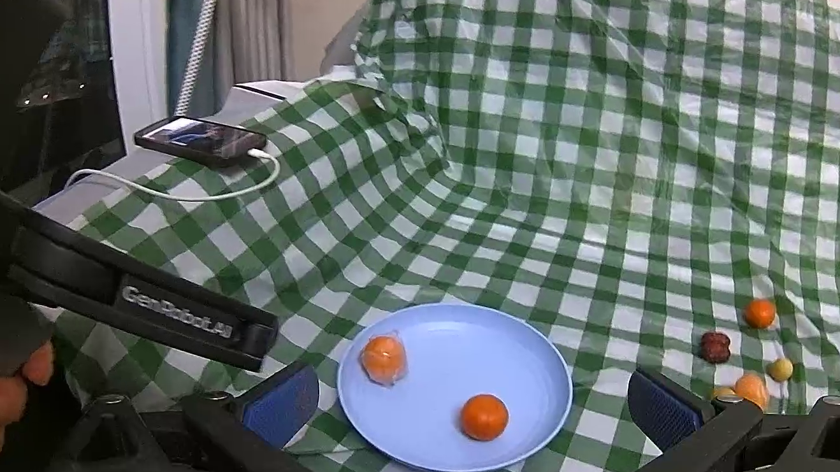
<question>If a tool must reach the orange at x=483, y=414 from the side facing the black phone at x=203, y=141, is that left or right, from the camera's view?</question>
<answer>left</answer>
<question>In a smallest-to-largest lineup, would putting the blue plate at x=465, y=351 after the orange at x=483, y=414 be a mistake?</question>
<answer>no</answer>
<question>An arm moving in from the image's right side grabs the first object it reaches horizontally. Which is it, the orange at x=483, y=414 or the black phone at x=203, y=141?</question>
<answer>the orange</answer>
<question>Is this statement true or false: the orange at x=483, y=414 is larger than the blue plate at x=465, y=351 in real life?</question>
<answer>false</answer>
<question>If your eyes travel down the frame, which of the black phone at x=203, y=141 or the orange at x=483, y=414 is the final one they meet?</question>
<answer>the orange</answer>
